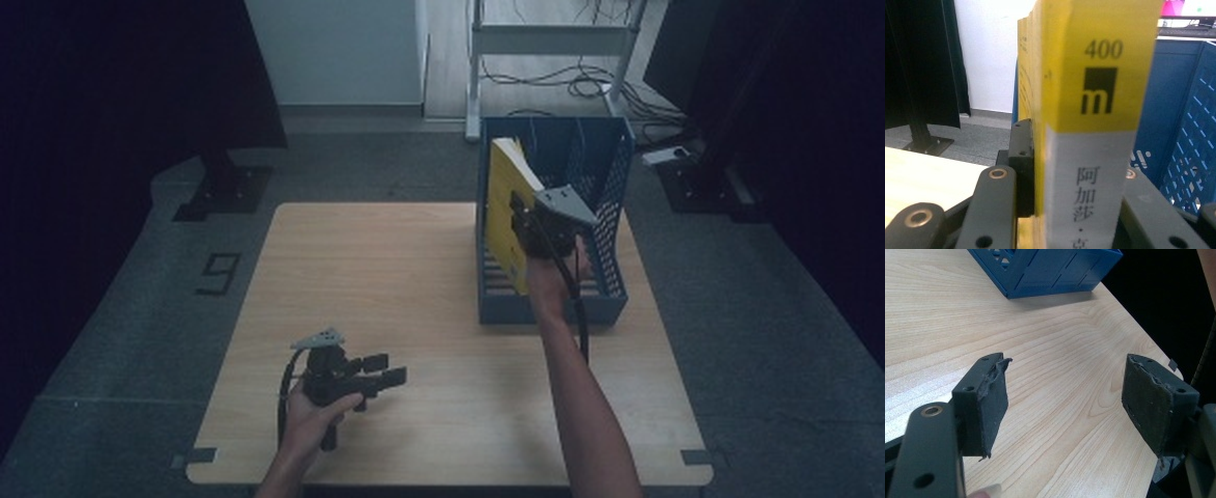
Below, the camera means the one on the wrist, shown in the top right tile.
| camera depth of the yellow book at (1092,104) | 40 millimetres. |
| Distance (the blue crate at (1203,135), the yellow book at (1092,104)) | 214 millimetres. |
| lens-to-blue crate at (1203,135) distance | 212 millimetres. |
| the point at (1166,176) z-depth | 284 millimetres. |
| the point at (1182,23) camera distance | 1511 millimetres. |
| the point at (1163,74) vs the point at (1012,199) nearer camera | The point at (1012,199). |
